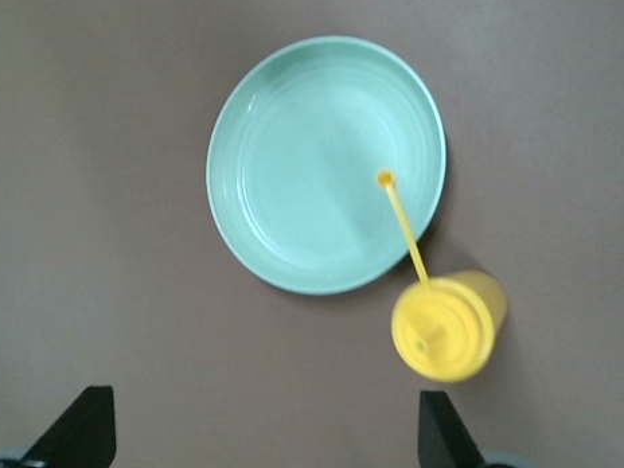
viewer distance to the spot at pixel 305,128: 16.7 inches
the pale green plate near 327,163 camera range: 16.4 inches
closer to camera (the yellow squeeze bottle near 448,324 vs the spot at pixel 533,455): The yellow squeeze bottle near 448,324
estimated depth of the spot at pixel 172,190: 19.1 inches
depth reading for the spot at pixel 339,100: 16.3 inches
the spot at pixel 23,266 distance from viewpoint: 22.1 inches
